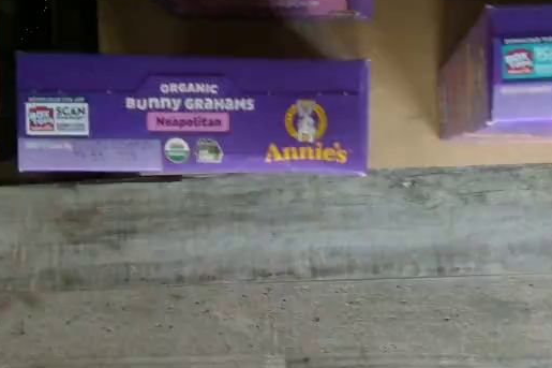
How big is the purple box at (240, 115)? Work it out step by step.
Real span: about 13.5 cm
Endpoints: (20, 112), (367, 118)
Span in the image = sqrt((367 - 20)^2 + (118 - 112)^2) = 347 px
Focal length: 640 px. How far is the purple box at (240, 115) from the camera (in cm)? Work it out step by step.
Depth = focal length * real span / span in the image = 640 * 13.5 / 347 = 24.9 cm
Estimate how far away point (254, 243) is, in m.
0.522
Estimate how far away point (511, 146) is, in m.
0.433
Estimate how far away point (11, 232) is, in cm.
53.9
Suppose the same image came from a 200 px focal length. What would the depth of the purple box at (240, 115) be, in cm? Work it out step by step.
Depth = focal length * real span / span in the image = 200 * 13.5 / 347 = 7.8 cm
